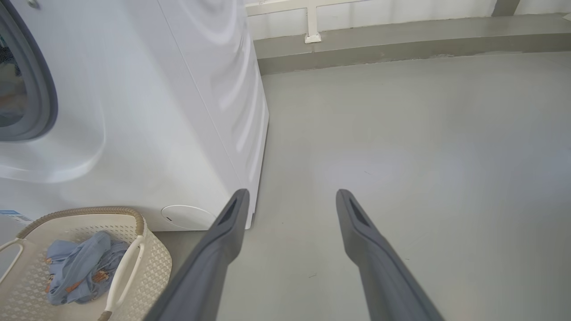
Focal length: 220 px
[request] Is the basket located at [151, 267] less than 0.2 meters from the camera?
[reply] no
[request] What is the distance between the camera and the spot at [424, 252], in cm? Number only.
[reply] 37.3
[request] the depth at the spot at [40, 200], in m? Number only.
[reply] 0.391
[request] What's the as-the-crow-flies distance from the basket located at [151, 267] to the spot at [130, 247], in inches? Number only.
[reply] 2.6
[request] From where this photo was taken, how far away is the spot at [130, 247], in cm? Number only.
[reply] 31.5
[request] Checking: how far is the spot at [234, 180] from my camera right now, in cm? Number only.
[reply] 37.4
